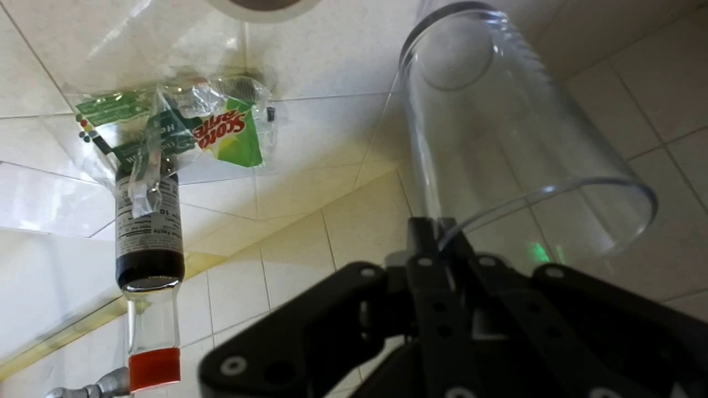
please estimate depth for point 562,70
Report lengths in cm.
Roughly 35.9 cm

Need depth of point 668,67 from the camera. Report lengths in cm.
Roughly 32.8 cm

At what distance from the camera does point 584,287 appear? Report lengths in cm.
Roughly 11.3 cm

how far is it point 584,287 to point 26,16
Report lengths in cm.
Roughly 26.6 cm

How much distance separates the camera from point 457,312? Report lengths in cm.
Roughly 9.6 cm

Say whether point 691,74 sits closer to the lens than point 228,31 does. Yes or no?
No

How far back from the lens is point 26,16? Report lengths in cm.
Roughly 19.9 cm

